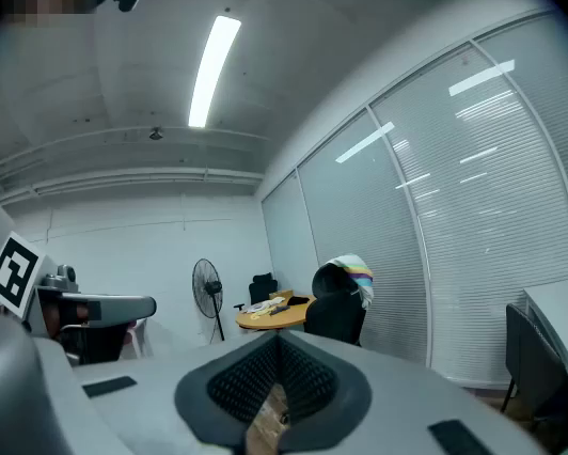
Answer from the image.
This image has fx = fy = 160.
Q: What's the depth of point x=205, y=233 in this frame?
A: 245 centimetres.
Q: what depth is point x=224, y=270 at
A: 240 centimetres.
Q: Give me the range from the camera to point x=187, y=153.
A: 247 centimetres.
